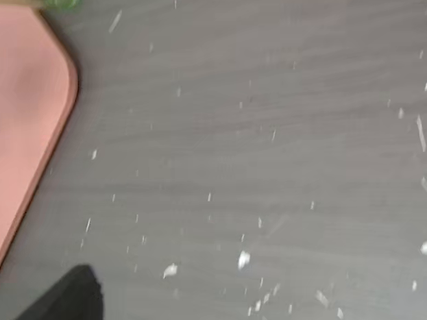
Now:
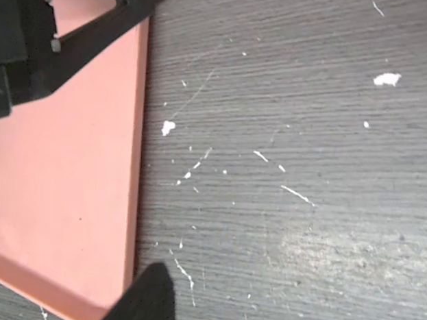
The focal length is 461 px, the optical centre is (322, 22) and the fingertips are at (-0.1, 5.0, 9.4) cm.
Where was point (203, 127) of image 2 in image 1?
[274, 264]
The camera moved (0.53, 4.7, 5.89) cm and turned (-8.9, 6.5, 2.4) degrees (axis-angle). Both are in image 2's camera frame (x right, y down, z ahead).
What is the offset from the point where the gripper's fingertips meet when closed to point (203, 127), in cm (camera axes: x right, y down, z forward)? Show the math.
Same point in image 1: (274, 264)
Lens distortion: small, but non-square pixels can throw off triangulation
Estimated depth: about 25.4 cm
Right of the camera: about -6.5 cm
Down from the camera: about 5.4 cm
From the fingertips = (right, down, depth) - fingertips = (-6.5, 5.4, 25.4) - (-0.1, 5.0, 9.4) = (-6.4, 0.4, 16.0) cm
Between the fingers? no
